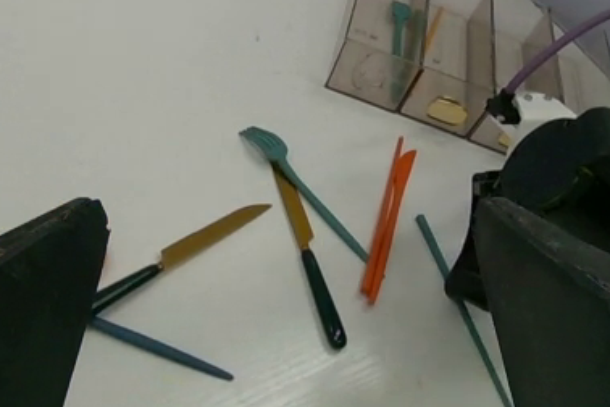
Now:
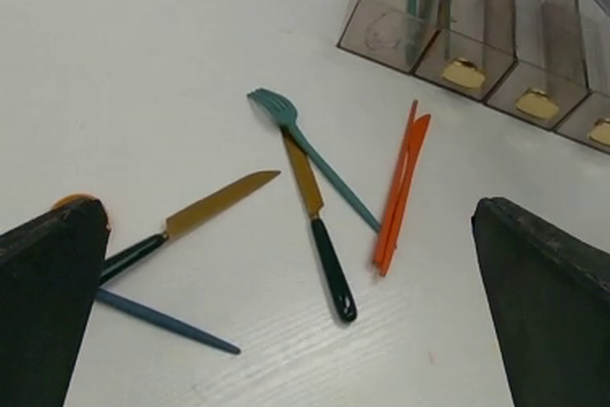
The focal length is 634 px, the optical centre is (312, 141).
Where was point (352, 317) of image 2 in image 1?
[342, 344]
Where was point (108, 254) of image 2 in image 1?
[102, 285]
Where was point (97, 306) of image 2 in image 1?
[92, 331]
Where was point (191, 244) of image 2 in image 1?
[185, 275]
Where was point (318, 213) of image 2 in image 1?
[308, 245]
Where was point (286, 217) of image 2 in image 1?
[277, 248]
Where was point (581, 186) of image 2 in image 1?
hidden
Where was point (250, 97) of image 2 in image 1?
[242, 135]
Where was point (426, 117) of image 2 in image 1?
[412, 152]
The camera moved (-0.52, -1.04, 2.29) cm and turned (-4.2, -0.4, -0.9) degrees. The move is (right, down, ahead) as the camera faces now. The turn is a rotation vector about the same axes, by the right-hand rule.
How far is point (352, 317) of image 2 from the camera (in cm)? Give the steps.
Same point in image 1: (342, 344)
Lens distortion: small
Corrected for the turn = (342, 344) rotated by (4.2, 0.4, 0.9) degrees = (343, 294)
Disparity in y = 294 − 317 = -23 px
Pixels from centre = 294 − 141 = 153 px
Depth = (focal length × move down − pixels from centre × move ahead) ÷ disparity = (634 × (-1.04) − 153 × 2.29) ÷ (-23) = (-659.36 − 350.37) ÷ (-23) = -1009.73 ÷ (-23) = 43.9 cm
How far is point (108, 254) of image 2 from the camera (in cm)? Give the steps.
Same point in image 1: (102, 285)
Lens distortion: small
Corrected for the turn = (102, 285) rotated by (4.2, 0.4, 0.9) degrees = (108, 233)
Disparity in y = 233 − 254 = -21 px
Pixels from centre = 233 − 141 = 92 px
Depth = (focal length × move down − pixels from centre × move ahead) ÷ disparity = (634 × (-1.04) − 92 × 2.29) ÷ (-21) = (-659.36 − 210.68) ÷ (-21) = -870.04 ÷ (-21) = 41.4 cm
